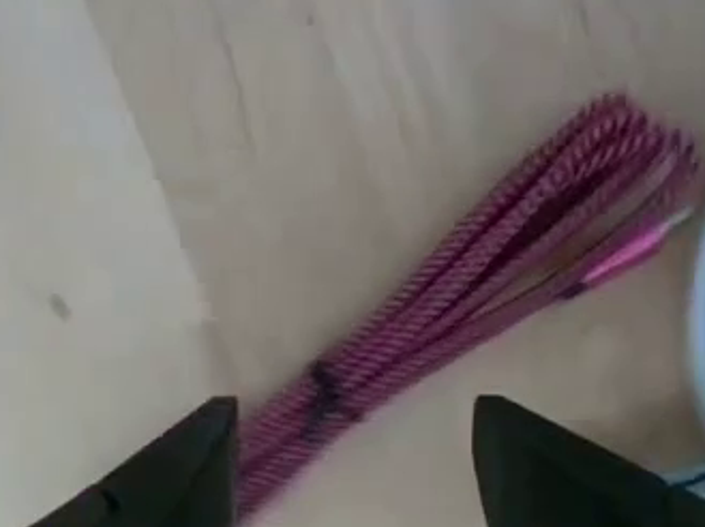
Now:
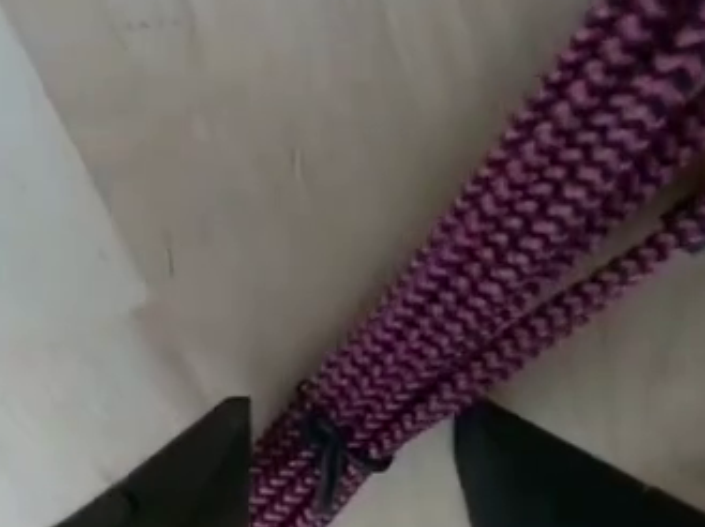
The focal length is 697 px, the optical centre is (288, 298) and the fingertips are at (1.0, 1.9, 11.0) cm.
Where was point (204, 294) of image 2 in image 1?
[246, 310]
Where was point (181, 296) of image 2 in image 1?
[232, 311]
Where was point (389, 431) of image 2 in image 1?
[367, 393]
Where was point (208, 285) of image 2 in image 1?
[249, 305]
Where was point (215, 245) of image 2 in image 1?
[256, 279]
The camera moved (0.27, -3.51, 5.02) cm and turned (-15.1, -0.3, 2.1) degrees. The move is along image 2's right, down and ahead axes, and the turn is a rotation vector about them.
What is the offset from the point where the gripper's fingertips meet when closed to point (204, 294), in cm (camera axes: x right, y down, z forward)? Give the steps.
In image 1: (246, 310)
Lens distortion: small
Corrected for the turn = (246, 310) rotated by (15.1, 0.3, -2.1) degrees = (245, 124)
Parallax in y = 124 - 294 = -170 px
Pixels from centre = 124 - 298 = -174 px
Depth = (focal length * move down - pixels from centre * move ahead) / parallax = (697 * (-3.51) - (-174) * 5.02) / (-170) = (-2446.47 - (-873.48)) / (-170) = -1572.99 / (-170) = 9.3 cm
Right of the camera = (x - centre x) * depth / focal length = (204 - 288) * 9.3 / 697 = -1.1 cm
Down from the camera = (y - centre y) * depth / focal length = (294 - 298) * 9.3 / 697 = -0.1 cm
From the fingertips = (right, down, depth) - fingertips = (-1.1, -0.1, 9.3) - (1.0, 1.9, 11.0) = (-2.1, -2.0, -1.7) cm
Would closing now pinch that exact spot? no
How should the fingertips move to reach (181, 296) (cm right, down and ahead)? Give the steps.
In image 1: (232, 311)
Lens distortion: small
Corrected for the turn = (232, 311) rotated by (15.1, 0.3, -2.1) degrees = (231, 126)
Parallax in y = 126 - 296 = -170 px
Pixels from centre = 126 - 298 = -172 px
Depth = (focal length * move down - pixels from centre * move ahead) / parallax = (697 * (-3.51) - (-172) * 5.02) / (-170) = (-2446.47 - (-863.44)) / (-170) = -1583.03 / (-170) = 9.3 cm
Right of the camera = (x - centre x) * depth / focal length = (181 - 288) * 9.3 / 697 = -1.4 cm
Down from the camera = (y - centre y) * depth / focal length = (296 - 298) * 9.3 / 697 = 0.0 cm
From the fingertips = (right, down, depth) - fingertips = (-1.4, 0.0, 9.3) - (1.0, 1.9, 11.0) = (-2.4, -1.9, -1.7) cm
Would closing now pinch that exact spot? no
